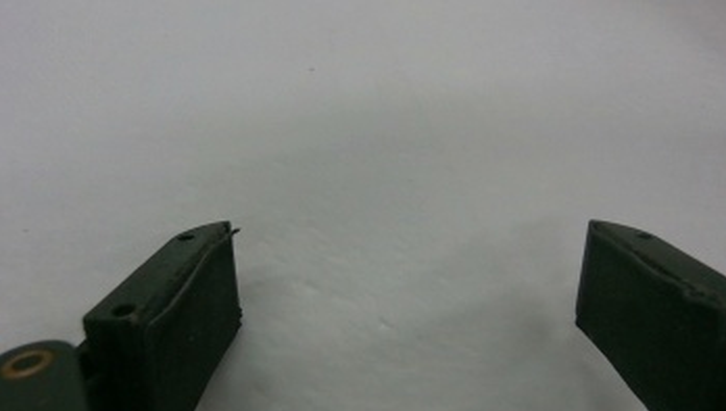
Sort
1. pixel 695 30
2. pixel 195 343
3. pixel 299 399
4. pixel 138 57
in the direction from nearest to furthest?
pixel 195 343, pixel 299 399, pixel 138 57, pixel 695 30

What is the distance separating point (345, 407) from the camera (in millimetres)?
95

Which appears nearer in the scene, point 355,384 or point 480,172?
point 355,384

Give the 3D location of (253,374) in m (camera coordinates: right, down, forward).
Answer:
(-0.023, 0.036, 0.097)

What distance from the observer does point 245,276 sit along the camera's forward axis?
0.108 m

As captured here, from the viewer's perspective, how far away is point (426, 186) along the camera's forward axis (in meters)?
0.125

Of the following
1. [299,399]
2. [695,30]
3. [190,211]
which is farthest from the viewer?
[695,30]

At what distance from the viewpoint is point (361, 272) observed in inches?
4.35

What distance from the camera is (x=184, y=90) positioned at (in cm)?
13.5

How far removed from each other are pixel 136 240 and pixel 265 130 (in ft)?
0.148

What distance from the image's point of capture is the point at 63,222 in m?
0.111

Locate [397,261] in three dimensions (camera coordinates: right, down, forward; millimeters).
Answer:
(9, 14, 113)

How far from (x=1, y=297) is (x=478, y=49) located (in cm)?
15.2

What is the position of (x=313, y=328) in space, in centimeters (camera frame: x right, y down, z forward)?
(-1.1, 2.8, 10.3)

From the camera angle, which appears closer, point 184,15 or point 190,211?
point 190,211

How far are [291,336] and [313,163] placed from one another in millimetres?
48

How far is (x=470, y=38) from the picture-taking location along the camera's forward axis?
0.521ft

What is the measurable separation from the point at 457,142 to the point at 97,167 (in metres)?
0.099

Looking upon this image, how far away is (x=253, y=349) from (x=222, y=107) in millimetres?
71

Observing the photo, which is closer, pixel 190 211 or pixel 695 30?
pixel 190 211

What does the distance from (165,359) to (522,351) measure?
0.255ft

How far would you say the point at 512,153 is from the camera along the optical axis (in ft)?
0.440

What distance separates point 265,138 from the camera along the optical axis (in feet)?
0.421
